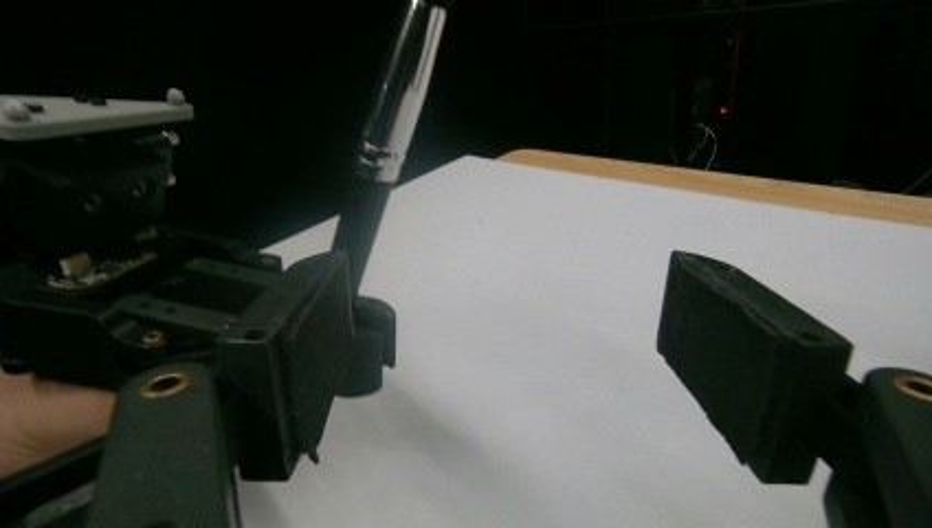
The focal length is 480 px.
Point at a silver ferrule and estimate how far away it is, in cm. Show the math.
Pixel: (392, 115)
Edges: (381, 85), (422, 99)
Apparent span = sqrt((422 - 381)^2 + (99 - 85)^2) = 43 px
True span ≈ 1.1 cm
Distance = focal length * true span / apparent span = 480 * 1.1 / 43 = 12.3 cm
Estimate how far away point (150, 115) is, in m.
0.164
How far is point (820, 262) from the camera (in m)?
0.302
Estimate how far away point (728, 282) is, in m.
0.088
